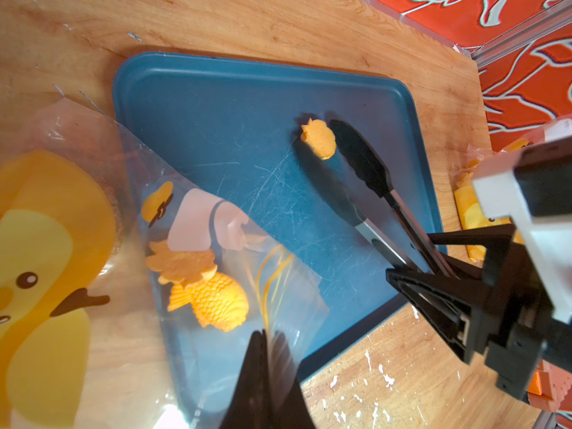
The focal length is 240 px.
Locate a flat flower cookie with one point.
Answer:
(181, 262)

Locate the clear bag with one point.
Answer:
(295,297)

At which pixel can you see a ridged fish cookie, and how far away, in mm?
[217,304], 164 mm

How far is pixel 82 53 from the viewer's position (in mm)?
154

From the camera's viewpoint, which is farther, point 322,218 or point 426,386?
point 426,386

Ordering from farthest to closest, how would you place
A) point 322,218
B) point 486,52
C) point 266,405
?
point 486,52
point 322,218
point 266,405

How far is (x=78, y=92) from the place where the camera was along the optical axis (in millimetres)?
151

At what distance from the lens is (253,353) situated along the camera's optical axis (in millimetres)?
81

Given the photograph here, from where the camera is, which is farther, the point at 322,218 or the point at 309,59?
the point at 309,59

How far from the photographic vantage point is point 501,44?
0.57m

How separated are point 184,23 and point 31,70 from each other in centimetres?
11.6

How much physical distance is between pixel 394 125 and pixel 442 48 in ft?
0.87

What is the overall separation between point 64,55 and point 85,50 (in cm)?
1.3

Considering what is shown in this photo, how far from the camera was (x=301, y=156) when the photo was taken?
0.811 feet

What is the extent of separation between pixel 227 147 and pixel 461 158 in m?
0.46

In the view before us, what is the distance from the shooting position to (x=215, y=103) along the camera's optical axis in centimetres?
20.1

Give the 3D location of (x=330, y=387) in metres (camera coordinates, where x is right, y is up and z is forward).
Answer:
(0.044, -0.160, 0.247)

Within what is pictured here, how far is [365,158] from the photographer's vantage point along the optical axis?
0.26 metres

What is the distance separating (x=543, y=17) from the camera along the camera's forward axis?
20.33 inches

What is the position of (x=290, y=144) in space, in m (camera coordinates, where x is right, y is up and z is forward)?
(0.004, 0.067, 0.242)
